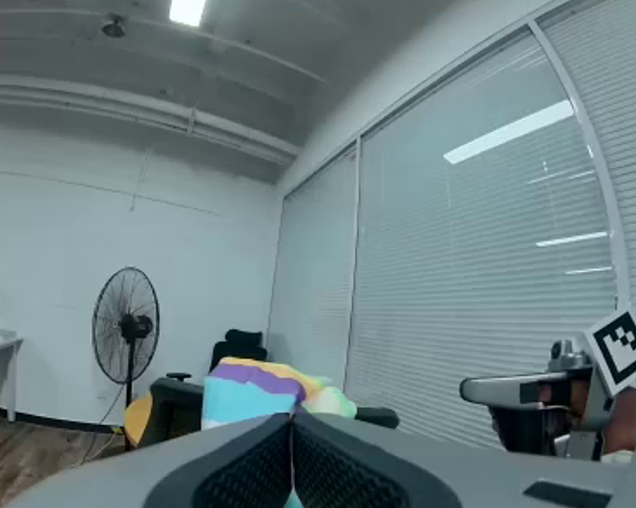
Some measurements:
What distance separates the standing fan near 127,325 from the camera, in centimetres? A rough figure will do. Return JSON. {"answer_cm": 139}
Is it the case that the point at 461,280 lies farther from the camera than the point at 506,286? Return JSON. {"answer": true}
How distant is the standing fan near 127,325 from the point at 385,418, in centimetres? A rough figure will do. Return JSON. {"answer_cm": 175}
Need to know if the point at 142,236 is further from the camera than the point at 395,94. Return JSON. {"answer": true}
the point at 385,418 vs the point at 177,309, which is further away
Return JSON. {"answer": "point at 177,309"}
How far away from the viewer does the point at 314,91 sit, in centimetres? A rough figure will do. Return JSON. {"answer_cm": 243}
